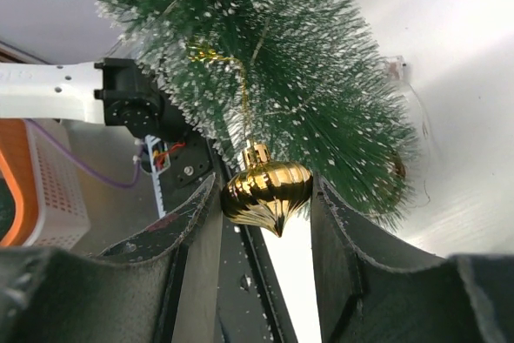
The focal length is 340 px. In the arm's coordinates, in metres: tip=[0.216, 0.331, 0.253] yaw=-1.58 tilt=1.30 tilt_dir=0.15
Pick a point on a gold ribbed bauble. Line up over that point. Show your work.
Gold ribbed bauble: pixel (262, 197)
Spot straight below the gripper: (269, 183)
Offset right in the picture ≈ 0.006 m, ignoring height (the point only appears left of the landing spot because of the viewpoint)
Offset up in the picture ≈ -0.010 m
Picture right, in the arm's axes = (cos(yaw), sin(yaw)) = (cos(-1.58), sin(-1.58)) = (-0.009, -1.000)
Picture up, in the arm's axes = (-sin(yaw), cos(yaw)) = (1.000, -0.009)
Move = offset right × picture right + offset up × picture up = 0.006 × (-0.009, -1.000) + (-0.010) × (1.000, -0.009) = (-0.010, -0.006) m
Target = tip + move = (0.216, 0.331) + (-0.010, -0.006) = (0.206, 0.325) m
Length of the move = √((-0.010)² + (-0.006)²) = 0.012 m
Already lined up (within 0.02 m)? 0.012 < 0.02, so yes
